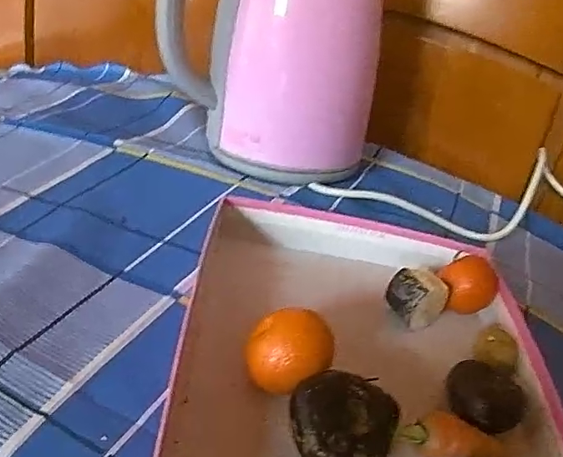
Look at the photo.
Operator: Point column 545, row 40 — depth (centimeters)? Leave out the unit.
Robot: 47.5
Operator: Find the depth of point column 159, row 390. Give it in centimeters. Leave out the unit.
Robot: 21.9
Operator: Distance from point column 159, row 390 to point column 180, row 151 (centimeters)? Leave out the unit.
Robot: 29.1
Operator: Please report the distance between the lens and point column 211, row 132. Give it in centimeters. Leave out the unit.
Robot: 45.3
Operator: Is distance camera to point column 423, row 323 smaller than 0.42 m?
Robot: yes
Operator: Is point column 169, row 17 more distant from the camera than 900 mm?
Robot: no
